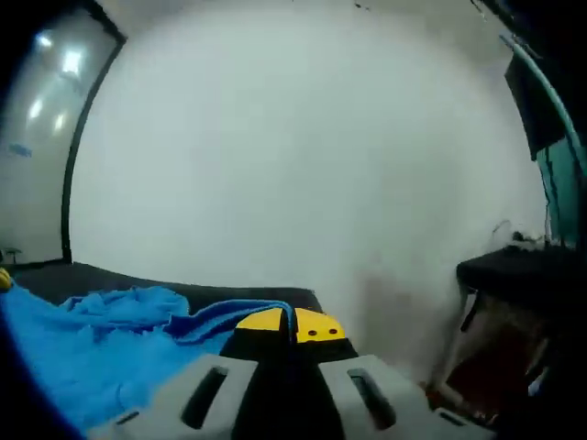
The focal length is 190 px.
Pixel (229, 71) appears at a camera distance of 54.1 cm.
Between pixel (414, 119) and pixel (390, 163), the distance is 24.5 cm.
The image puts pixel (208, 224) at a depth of 54.4 cm.
